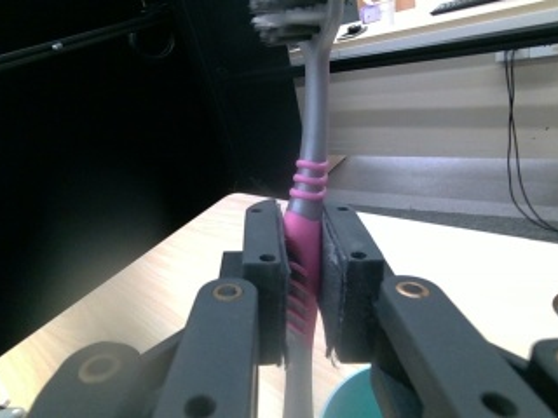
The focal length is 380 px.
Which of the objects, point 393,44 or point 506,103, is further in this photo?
point 506,103

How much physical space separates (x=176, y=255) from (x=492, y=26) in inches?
35.95

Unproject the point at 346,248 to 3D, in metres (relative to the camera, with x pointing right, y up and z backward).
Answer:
(0.014, -0.008, -0.082)

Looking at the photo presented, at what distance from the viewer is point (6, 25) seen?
1053 millimetres

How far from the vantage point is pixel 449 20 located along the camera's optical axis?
1177 mm

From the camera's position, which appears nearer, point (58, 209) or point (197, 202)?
point (58, 209)

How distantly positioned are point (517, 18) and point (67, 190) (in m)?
1.345

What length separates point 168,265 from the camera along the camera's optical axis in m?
0.572

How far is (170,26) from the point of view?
1.472 m

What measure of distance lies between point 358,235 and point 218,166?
1659 mm

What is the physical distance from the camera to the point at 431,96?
1430 millimetres

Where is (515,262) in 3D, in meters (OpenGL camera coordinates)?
(0.243, -0.055, -0.399)

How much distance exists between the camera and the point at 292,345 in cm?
10.4

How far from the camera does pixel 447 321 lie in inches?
2.48

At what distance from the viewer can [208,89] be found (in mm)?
1521

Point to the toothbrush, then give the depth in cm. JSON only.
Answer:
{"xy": [311, 164], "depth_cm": 9.5}

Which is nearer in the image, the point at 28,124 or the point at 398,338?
the point at 398,338
